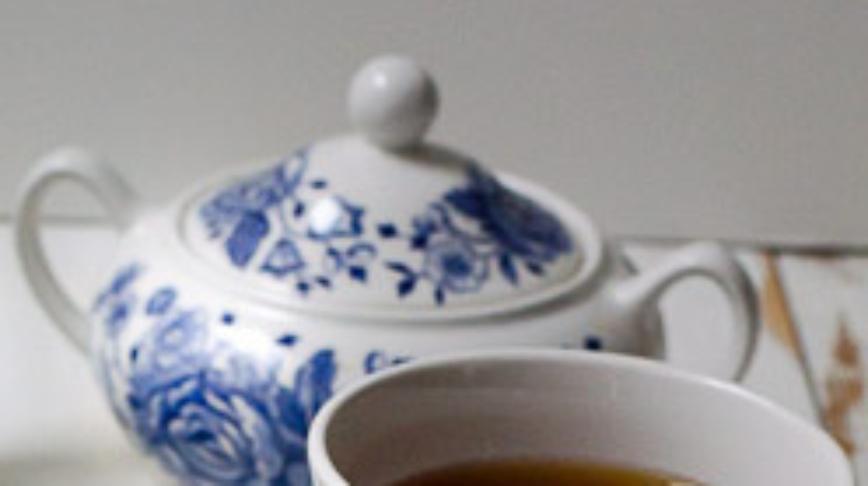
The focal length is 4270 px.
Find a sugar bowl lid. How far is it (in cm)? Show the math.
Location: (386, 218)
Opposite edges: (180, 208), (600, 239)
Size in pixels = √((600 − 180)² + (239 − 208)²) = 421 px
Actual size ≈ 8.0 cm
Distance = focal length × actual size / size in pixels = 4270 × 8.0 / 421 = 81.1 cm
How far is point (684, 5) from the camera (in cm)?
100.3
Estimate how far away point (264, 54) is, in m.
1.008
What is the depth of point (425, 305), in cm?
80.2
